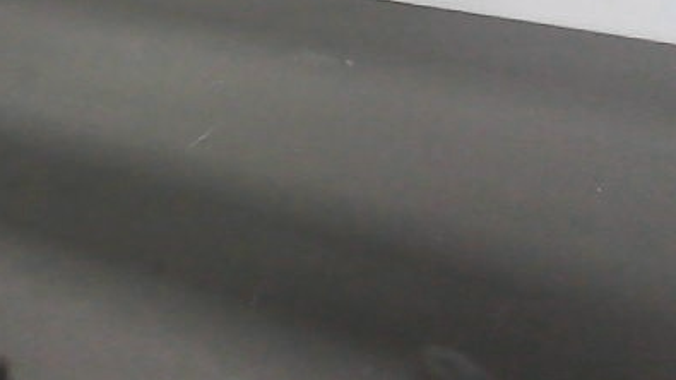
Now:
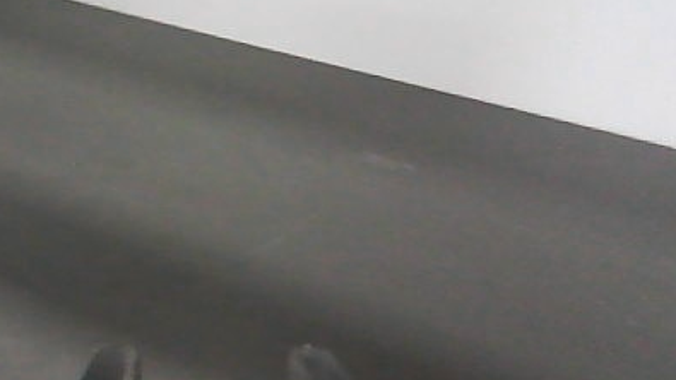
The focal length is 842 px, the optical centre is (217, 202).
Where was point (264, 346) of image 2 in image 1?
[189, 235]
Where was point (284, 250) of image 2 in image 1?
[214, 144]
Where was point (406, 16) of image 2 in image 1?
out of view
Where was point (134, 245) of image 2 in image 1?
[40, 146]
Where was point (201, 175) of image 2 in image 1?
[119, 80]
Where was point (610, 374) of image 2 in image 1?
[585, 240]
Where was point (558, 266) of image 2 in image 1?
[519, 145]
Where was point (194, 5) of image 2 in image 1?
out of view
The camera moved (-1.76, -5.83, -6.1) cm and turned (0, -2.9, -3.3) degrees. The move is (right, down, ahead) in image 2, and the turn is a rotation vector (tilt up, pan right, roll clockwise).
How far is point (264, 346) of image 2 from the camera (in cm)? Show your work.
In image 1: (189, 235)
Lens distortion: small
Without the rotation = (189, 235) rotated by (0, 2.9, 3.3) degrees = (230, 235)
Parallax in y = 235 - 346 = -111 px
Pixels from centre = 235 - 202 = 33 px
Depth = (focal length * move down - pixels from centre * move ahead) / parallax = (842 * (-5.83) - 33 * (-6.1)) / (-111) = (-4908.86 - (-201.3)) / (-111) = -4707.56 / (-111) = 42.4 cm
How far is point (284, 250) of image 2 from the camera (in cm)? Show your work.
In image 1: (214, 144)
Lens distortion: small
Without the rotation = (214, 144) rotated by (0, 2.9, 3.3) degrees = (260, 145)
Parallax in y = 145 - 250 = -105 px
Pixels from centre = 145 - 202 = -57 px
Depth = (focal length * move down - pixels from centre * move ahead) / parallax = (842 * (-5.83) - (-57) * (-6.1)) / (-105) = (-4908.86 - 347.7) / (-105) = -5256.56 / (-105) = 50.1 cm
